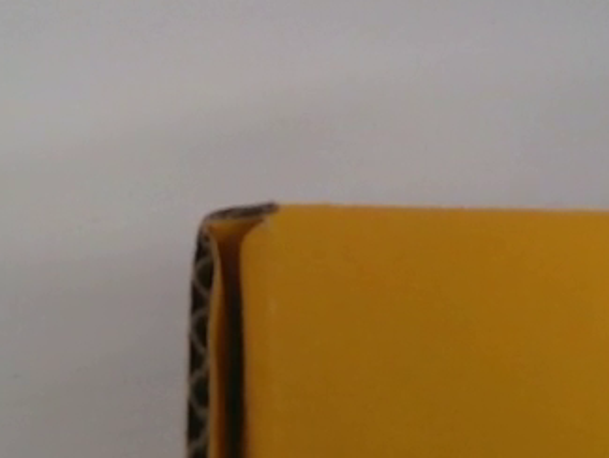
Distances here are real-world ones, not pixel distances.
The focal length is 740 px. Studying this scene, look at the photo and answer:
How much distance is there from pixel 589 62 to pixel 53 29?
26.2 centimetres

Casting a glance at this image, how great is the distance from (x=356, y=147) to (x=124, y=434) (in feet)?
0.526

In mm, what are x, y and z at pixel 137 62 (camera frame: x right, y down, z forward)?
(-76, -75, 334)

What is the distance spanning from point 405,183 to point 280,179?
0.171 feet

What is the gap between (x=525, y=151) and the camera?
1.099ft

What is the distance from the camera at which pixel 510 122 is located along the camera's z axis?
0.346m

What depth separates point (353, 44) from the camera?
0.368 meters

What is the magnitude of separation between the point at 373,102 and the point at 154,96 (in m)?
0.098

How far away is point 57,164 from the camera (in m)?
0.286

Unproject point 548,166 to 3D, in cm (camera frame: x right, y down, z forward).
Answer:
(10.4, -2.6, 33.1)

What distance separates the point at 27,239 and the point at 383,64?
0.189m

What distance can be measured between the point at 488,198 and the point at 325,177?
6.8cm

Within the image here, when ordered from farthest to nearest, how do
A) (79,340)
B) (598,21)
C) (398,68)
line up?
1. (598,21)
2. (398,68)
3. (79,340)

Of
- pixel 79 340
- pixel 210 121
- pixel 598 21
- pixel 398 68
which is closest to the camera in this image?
pixel 79 340

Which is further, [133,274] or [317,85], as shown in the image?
[317,85]

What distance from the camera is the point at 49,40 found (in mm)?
335

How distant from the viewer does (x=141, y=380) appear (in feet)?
0.756

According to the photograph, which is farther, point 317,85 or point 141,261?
point 317,85

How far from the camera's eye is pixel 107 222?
0.889ft

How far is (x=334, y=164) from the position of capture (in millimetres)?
310

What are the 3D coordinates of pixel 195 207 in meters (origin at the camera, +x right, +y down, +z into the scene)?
(-0.042, -0.008, 0.282)

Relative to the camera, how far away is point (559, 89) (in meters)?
0.369
